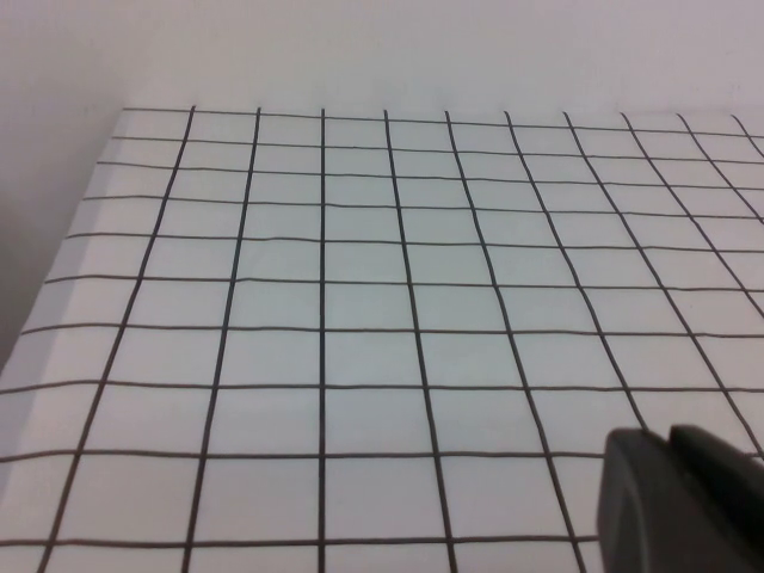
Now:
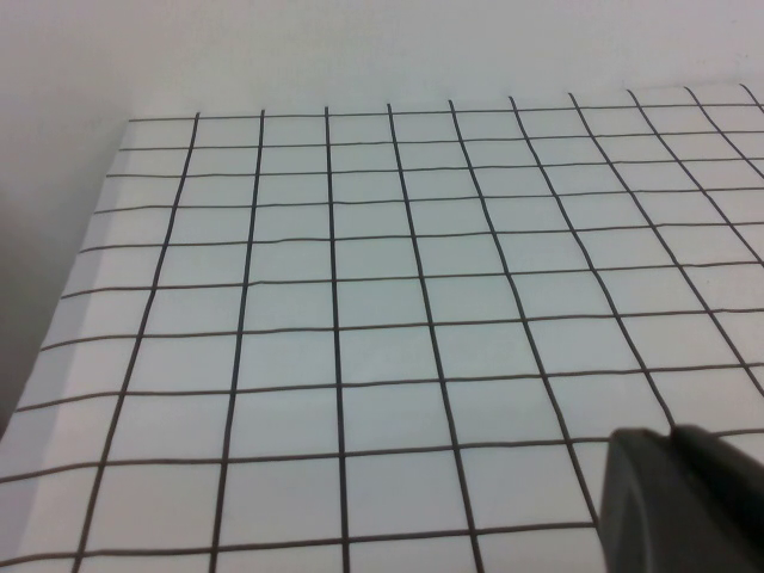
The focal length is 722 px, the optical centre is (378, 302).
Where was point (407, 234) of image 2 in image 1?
[398, 240]
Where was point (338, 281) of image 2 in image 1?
[326, 282]
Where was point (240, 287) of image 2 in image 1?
[227, 282]
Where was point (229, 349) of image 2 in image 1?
[213, 344]
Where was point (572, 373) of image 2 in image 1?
[555, 387]
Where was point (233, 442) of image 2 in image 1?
[212, 437]
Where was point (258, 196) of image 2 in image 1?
[250, 193]
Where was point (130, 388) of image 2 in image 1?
[111, 377]
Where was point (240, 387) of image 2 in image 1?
[222, 382]
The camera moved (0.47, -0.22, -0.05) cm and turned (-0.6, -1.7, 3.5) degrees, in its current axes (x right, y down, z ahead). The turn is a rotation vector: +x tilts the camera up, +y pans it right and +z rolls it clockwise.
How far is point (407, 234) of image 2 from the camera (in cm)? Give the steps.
Match in image 1: (398, 240)
Lens distortion: small
Without the rotation = (398, 240) rotated by (0.6, 1.7, -3.5) degrees = (415, 231)
Parallax in x = 415 - 407 = 8 px, too small to triangulate
Depth ≈ 46.9 cm
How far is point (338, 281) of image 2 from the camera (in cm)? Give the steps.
Match in image 1: (326, 282)
Lens distortion: small
Without the rotation = (326, 282) rotated by (0.6, 1.7, -3.5) degrees = (346, 277)
Parallax in x = 346 - 338 = 8 px, too small to triangulate
Depth ≈ 42.9 cm
